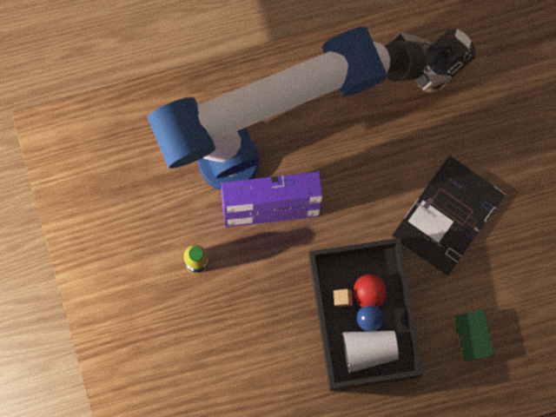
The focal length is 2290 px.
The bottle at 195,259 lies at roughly 16.1 ft from the camera.
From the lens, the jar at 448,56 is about 16.0 ft away.
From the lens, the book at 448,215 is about 16.5 ft away.
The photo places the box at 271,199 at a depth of 15.7 ft.
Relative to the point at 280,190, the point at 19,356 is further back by 3.2 ft.
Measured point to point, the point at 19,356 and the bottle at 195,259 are 3.4 ft apart.
